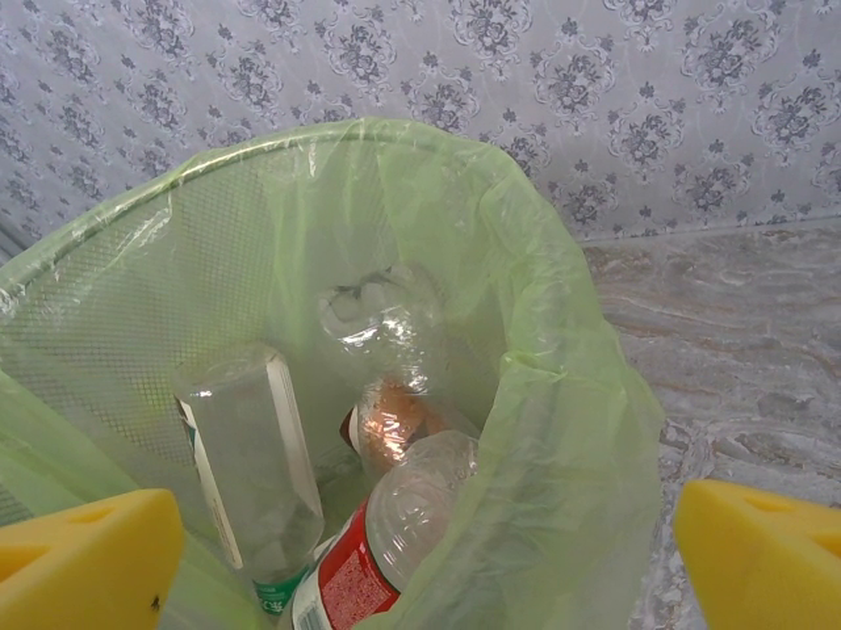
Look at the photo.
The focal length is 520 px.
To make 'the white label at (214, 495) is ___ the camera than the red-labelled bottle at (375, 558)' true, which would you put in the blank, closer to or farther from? farther from
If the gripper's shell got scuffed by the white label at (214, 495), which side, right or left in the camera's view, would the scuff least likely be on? right
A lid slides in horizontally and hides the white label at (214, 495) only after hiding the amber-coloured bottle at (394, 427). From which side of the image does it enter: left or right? right
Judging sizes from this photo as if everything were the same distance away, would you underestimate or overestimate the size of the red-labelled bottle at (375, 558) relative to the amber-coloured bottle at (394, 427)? overestimate
